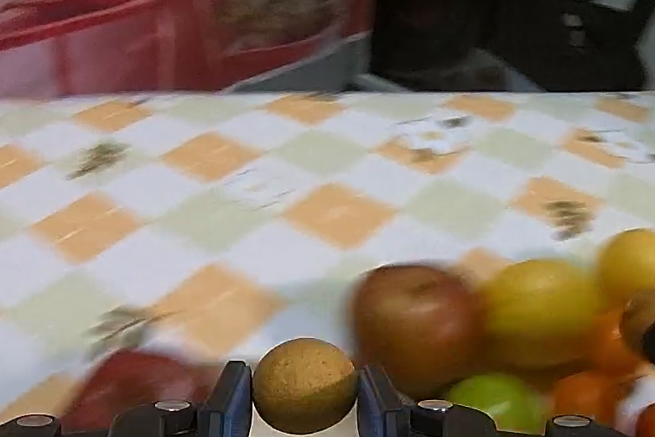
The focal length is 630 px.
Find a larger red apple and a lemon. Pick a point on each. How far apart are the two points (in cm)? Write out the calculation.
Larger red apple: pixel (418, 319), depth ≈ 25.9 cm
Lemon: pixel (543, 304), depth ≈ 28.1 cm
Gap in the image plane ≈ 6.6 cm
Depth gap = 28.1 - 25.9 = 2.2 cm
Total distance = √(gap in the image plane² + depth gap²) = √(6.6² + 2.2²) = 7.0 cm
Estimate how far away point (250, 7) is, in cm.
111.2
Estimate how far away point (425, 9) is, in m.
1.43
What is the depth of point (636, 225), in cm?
40.8
